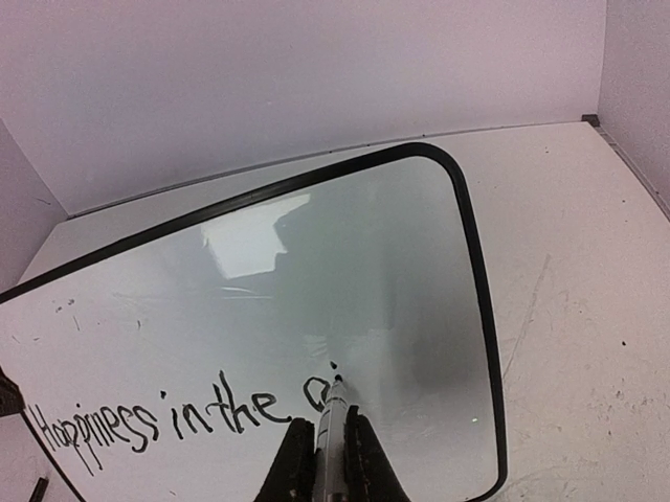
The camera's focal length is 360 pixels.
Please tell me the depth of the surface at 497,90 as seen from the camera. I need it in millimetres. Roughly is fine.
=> 472
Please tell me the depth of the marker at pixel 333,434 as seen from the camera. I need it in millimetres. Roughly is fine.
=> 81
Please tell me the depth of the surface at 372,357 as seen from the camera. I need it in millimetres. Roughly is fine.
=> 154
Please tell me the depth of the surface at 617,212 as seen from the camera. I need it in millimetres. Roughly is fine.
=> 313
